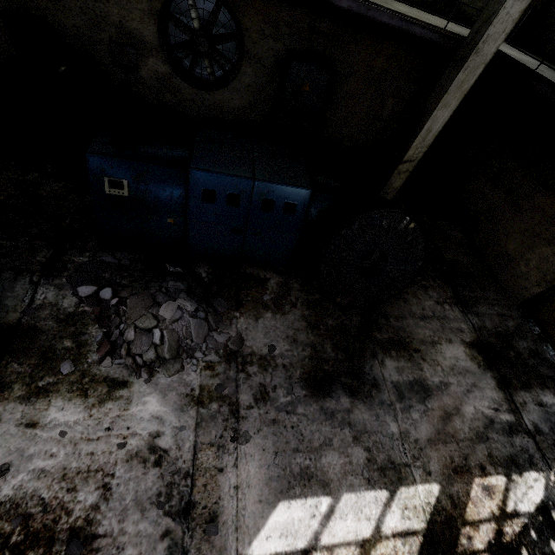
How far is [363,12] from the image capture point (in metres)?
5.32

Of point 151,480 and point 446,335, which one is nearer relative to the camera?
point 151,480

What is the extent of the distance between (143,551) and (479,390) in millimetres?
6122

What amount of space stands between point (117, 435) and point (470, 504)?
5315 mm

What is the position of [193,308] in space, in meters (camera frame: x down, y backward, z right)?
(0.52, -4.70, -1.42)

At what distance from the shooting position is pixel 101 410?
3.80 metres

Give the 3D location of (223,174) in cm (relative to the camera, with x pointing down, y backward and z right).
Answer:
(-170, -459, -90)

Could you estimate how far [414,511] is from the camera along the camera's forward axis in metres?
4.03

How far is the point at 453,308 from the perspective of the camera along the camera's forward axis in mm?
6773

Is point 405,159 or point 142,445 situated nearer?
point 142,445

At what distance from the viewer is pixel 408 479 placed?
14.0ft

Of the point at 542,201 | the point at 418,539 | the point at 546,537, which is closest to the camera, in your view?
the point at 418,539

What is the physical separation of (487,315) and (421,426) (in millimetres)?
3858

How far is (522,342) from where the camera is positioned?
668cm

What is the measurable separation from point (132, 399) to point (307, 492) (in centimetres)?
278

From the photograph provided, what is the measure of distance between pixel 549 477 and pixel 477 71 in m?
7.83

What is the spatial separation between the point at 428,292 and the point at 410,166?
3.39 m

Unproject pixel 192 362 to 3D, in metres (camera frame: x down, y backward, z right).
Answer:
(1.38, -4.47, -1.38)

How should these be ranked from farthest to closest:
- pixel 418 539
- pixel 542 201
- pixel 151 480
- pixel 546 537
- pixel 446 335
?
pixel 542 201 → pixel 446 335 → pixel 546 537 → pixel 418 539 → pixel 151 480

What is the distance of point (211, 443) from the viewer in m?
3.90

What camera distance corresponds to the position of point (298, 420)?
4.37 meters

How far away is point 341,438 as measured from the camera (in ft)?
14.3

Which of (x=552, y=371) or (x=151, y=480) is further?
(x=552, y=371)
